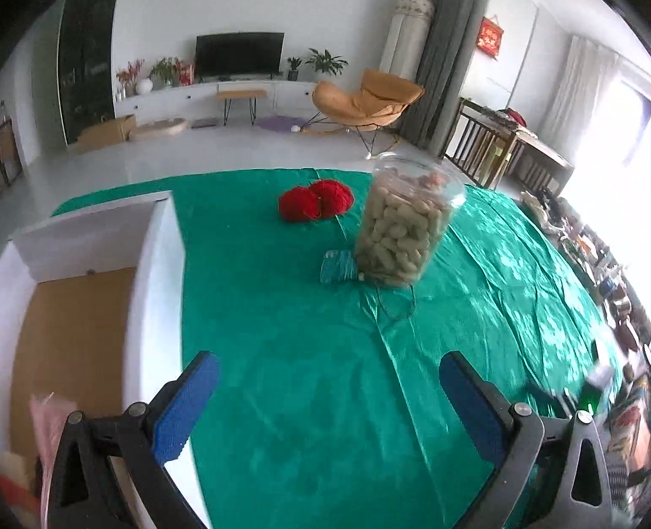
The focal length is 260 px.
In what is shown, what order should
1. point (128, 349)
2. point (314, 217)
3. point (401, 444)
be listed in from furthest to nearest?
point (314, 217), point (401, 444), point (128, 349)

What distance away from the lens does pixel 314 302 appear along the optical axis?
319mm

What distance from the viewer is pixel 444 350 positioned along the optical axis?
0.298m

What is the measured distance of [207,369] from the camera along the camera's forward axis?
94mm

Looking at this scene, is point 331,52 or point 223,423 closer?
point 223,423

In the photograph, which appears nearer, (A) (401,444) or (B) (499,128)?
(A) (401,444)

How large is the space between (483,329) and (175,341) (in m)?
0.404

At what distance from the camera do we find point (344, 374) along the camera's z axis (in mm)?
261

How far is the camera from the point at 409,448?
20.9 centimetres

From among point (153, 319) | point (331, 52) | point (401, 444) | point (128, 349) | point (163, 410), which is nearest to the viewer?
point (163, 410)

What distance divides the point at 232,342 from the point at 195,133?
2.396 metres

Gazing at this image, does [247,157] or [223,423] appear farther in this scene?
[247,157]

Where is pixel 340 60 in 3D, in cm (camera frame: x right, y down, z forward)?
(14.8, -216.0, 213.8)

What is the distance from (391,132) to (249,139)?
1563 mm

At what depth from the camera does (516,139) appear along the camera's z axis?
1.447 metres

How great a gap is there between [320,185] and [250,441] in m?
0.365

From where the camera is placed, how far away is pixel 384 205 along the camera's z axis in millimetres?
288

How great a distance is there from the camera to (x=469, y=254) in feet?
1.463

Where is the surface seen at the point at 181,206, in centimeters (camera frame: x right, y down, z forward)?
(-25.4, -10.5, 40.3)

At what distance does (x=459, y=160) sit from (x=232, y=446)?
272.5cm

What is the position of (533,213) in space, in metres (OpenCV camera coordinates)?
(0.824, -0.216, 0.781)

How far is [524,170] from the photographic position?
245.1cm

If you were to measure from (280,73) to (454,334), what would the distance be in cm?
284.8
